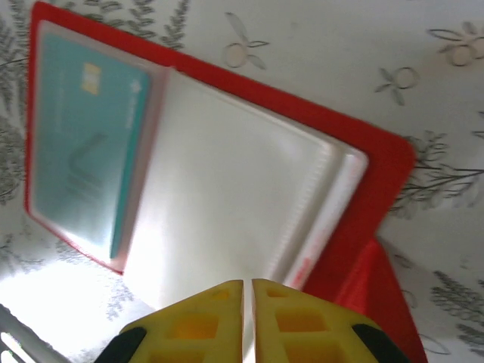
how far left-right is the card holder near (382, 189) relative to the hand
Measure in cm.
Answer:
3.9 cm to the right.
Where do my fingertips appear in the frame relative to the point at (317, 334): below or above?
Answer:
Above.
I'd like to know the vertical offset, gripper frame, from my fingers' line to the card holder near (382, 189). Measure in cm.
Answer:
3.4 cm up.
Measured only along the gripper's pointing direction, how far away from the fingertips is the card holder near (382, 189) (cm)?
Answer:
About 0.6 cm.
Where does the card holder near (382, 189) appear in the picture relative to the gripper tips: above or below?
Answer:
Above.
